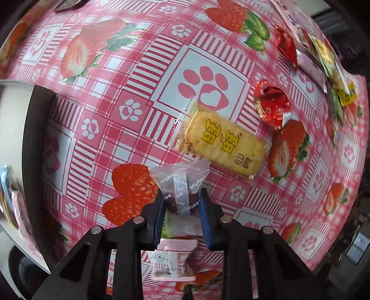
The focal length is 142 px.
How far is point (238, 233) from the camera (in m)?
0.06
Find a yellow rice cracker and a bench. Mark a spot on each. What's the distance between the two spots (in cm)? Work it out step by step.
Yellow rice cracker: pixel (221, 140), depth ≈ 10.7 cm
Bench: pixel (148, 75), depth ≈ 10.2 cm
Offset across the image ≈ 8.0 cm
Depth offset = 10.7 − 10.2 = 0.5 cm
Total distance = √(offset across the image² + depth offset²) = √(8.0² + 0.5²) = 8.0 cm
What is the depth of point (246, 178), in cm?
13.3
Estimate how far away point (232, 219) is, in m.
0.08
